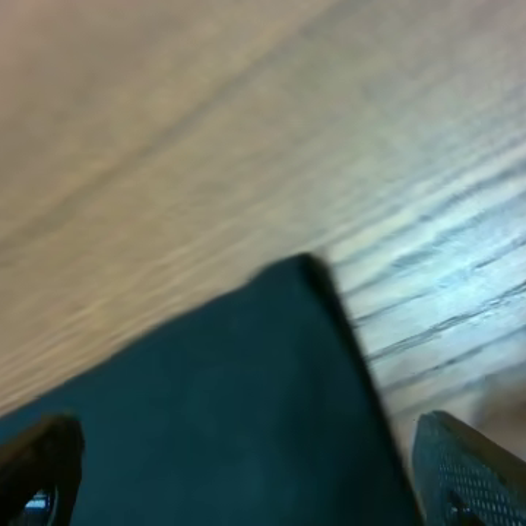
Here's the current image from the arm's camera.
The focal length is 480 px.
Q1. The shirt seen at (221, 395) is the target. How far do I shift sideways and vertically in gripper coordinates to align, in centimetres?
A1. Left 1.0 cm, down 5.1 cm

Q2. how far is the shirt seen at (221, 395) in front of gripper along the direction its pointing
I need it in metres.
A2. 0.072 m

